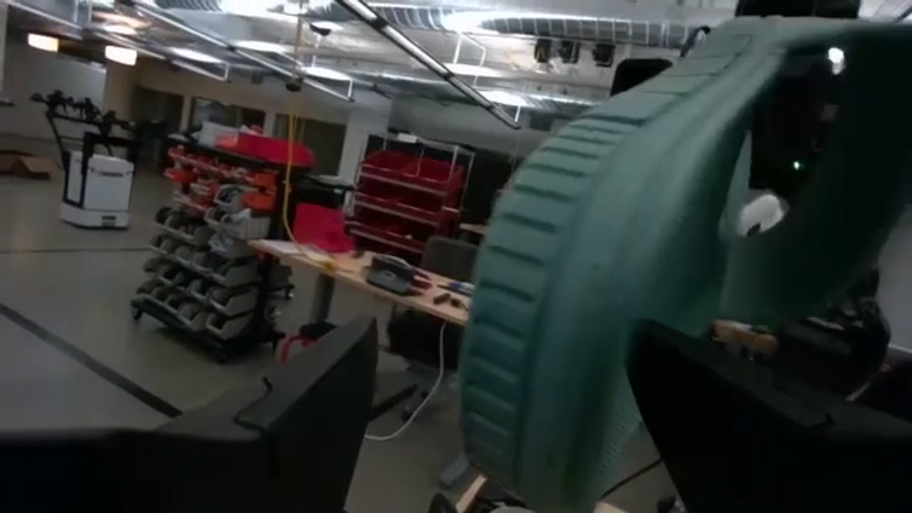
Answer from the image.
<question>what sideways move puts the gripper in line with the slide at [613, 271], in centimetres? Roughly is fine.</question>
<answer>Roughly 2 centimetres to the right.</answer>
